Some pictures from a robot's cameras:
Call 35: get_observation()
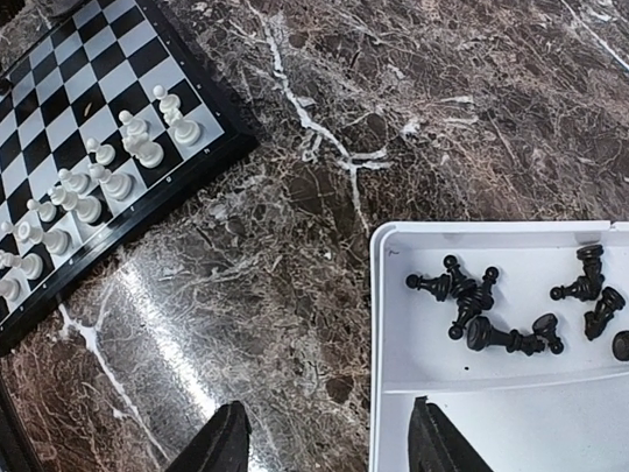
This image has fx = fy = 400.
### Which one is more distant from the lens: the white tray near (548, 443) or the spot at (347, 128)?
The spot at (347, 128).

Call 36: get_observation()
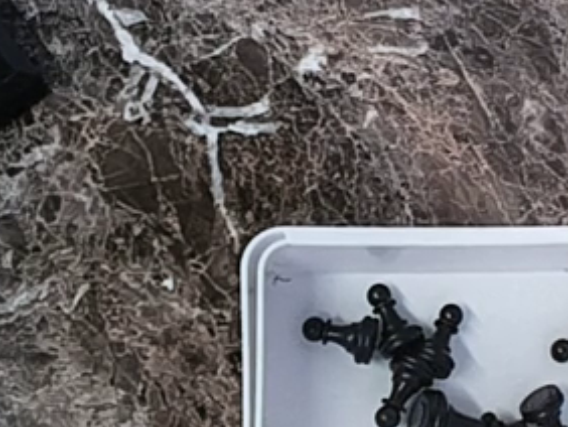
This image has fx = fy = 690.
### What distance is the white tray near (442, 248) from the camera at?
20.3 centimetres.

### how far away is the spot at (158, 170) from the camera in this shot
24.6 centimetres.

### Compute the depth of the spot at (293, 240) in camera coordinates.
19.9 centimetres.

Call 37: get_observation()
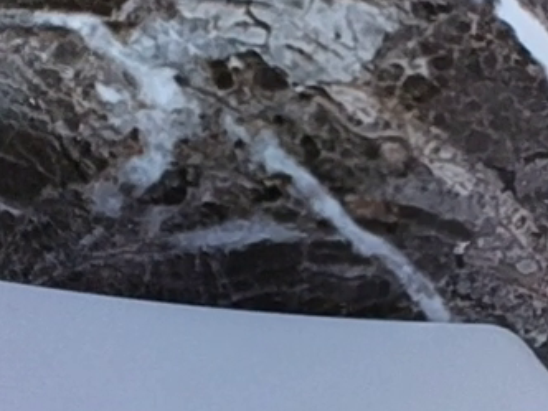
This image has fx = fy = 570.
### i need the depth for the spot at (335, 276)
9.0 centimetres.

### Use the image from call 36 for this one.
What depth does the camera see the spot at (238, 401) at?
22.4 centimetres.

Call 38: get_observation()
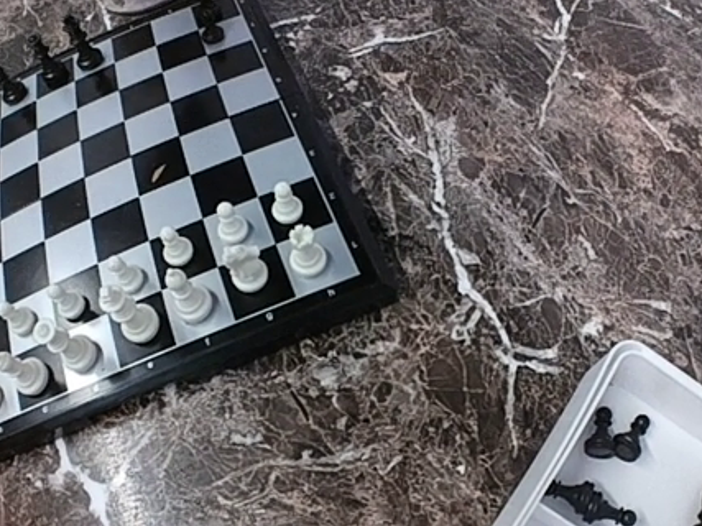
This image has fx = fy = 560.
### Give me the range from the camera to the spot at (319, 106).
34.6 centimetres.

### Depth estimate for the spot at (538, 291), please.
28.1 centimetres.

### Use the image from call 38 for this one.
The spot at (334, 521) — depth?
23.6 centimetres.

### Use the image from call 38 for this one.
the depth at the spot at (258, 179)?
30.3 centimetres.

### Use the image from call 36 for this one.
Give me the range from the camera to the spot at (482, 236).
20.1 centimetres.

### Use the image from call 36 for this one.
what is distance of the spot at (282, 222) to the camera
24.2 centimetres.

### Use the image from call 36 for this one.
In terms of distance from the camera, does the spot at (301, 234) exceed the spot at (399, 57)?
No.

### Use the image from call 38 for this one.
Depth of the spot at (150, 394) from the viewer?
26.8 centimetres.

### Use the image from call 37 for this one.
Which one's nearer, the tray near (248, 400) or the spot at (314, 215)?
The tray near (248, 400).

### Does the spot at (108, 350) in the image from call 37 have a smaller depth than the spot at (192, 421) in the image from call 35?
Yes.

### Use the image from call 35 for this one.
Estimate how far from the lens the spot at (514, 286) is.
21.1 centimetres.

